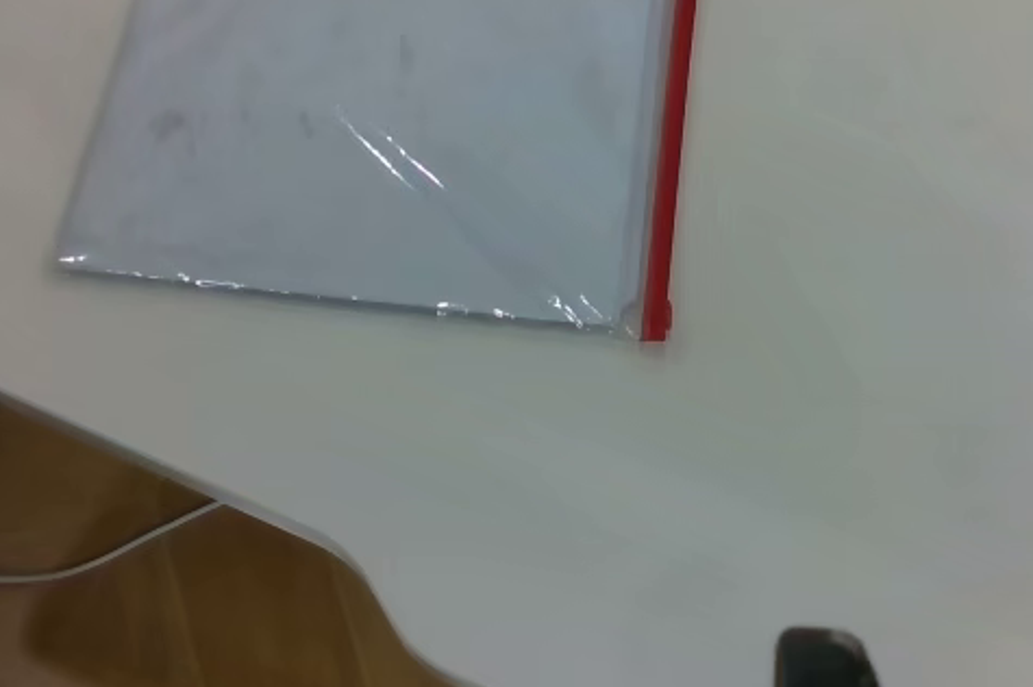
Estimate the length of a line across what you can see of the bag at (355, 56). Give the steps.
True size: about 22.7 cm
Endpoints: (123, 36), (671, 85)
Size in the image = sqrt((671 - 123)^2 + (85 - 36)^2) = 550 px
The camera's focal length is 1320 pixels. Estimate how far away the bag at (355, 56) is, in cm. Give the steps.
Depth = focal length * true size / size in the image = 1320 * 22.7 / 550 = 54.5 cm
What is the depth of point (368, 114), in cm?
53.8
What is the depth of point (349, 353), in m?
0.495
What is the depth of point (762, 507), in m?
0.474
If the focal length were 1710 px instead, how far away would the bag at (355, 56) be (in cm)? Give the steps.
Depth = focal length * true size / size in the image = 1710 * 22.7 / 550 = 70.6 cm
